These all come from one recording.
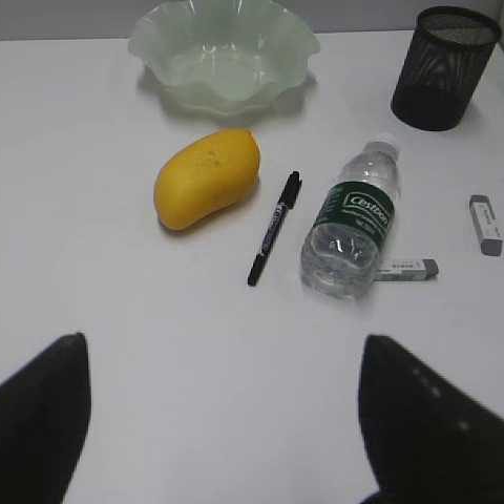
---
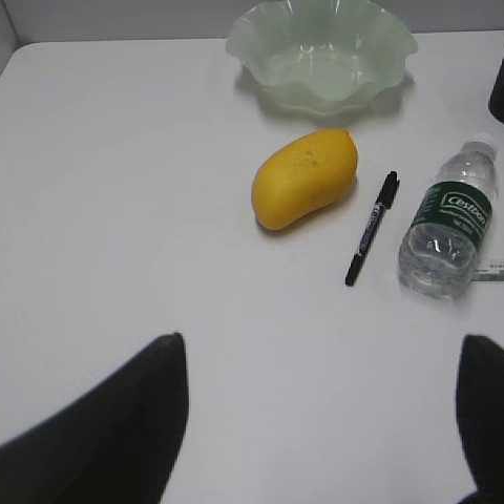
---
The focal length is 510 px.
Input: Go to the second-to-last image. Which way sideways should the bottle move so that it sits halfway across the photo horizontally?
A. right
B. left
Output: B
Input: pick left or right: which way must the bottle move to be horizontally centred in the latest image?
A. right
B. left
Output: B
